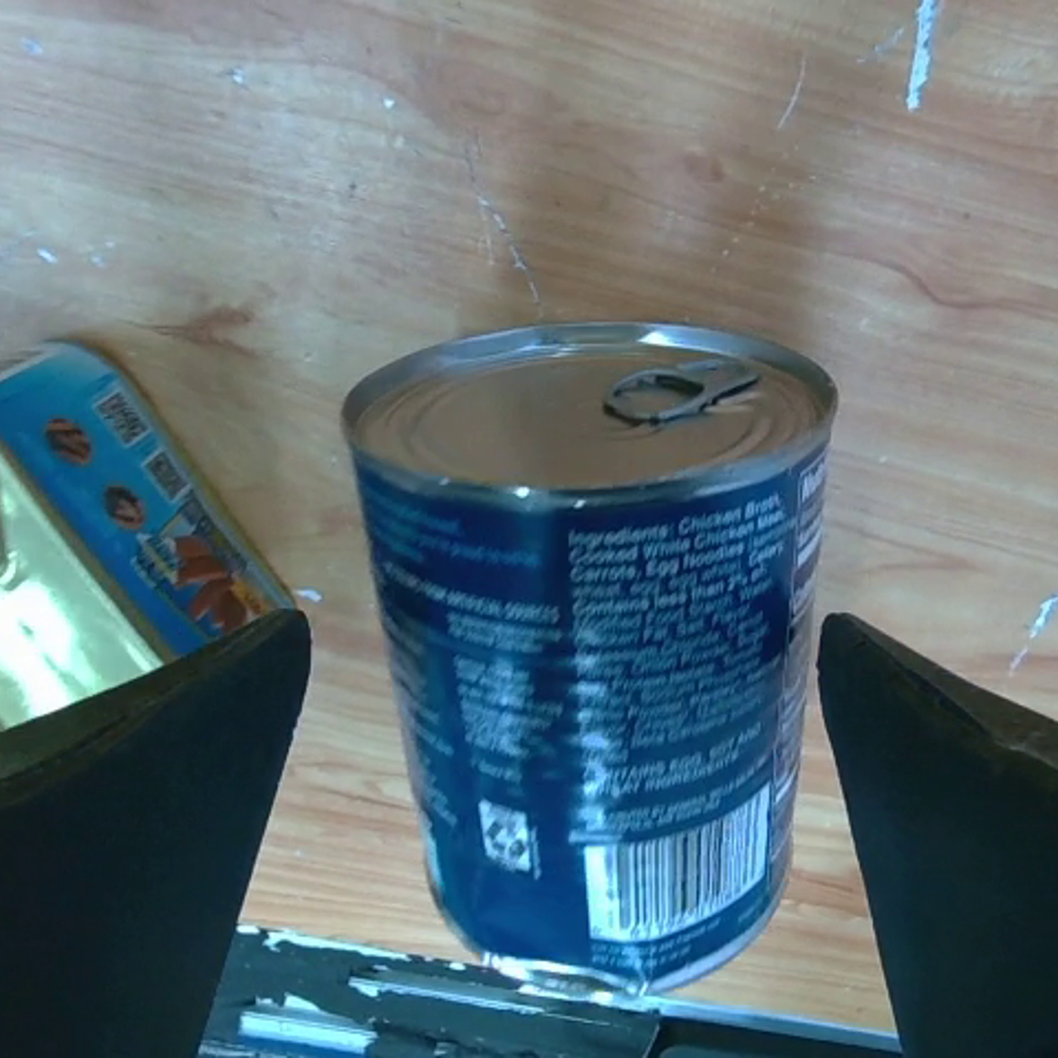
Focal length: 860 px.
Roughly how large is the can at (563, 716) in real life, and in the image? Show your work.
Real span ≈ 13.5 cm
Edge pixels: (541, 983), (596, 324)
Apparent span = √((596 − 541)² + (983 − 324)²) = 661 px
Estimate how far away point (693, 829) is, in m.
0.148
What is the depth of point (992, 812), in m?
0.084
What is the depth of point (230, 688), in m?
0.120
